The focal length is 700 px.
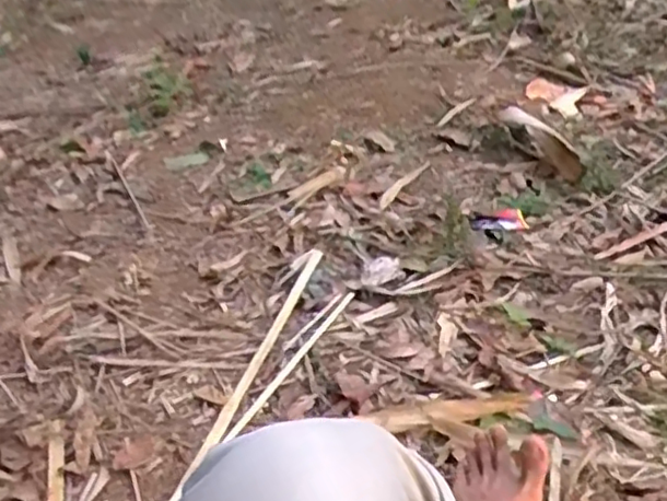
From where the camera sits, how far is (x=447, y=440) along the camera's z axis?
2.803ft

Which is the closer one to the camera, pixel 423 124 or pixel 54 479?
pixel 54 479

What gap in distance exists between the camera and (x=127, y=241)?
1.326m

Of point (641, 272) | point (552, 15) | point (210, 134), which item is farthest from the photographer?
point (552, 15)

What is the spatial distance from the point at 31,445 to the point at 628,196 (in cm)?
110.0

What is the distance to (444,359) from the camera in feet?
3.233

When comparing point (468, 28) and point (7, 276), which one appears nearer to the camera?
point (7, 276)

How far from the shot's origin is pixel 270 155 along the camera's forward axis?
5.103 ft

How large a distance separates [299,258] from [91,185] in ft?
2.062

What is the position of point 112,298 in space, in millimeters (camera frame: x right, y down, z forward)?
(-362, 78, 1146)

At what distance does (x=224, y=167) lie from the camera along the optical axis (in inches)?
61.02

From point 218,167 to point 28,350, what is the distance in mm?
665

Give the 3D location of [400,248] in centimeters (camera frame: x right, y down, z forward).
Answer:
(11.8, -0.3, 122.9)

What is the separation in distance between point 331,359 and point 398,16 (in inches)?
65.56

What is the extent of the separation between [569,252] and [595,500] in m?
0.545

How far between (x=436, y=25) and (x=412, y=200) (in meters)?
1.109

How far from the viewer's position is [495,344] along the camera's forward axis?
1022mm

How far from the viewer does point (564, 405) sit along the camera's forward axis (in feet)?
2.979

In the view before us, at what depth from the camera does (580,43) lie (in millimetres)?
1954

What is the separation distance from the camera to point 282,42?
7.133 feet

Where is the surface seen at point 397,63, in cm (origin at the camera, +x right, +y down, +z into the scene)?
(17.0, -49.6, 186.4)

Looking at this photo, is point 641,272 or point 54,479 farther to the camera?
point 641,272

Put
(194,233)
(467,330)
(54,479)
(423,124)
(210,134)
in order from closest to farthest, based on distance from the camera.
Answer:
(54,479), (467,330), (194,233), (423,124), (210,134)
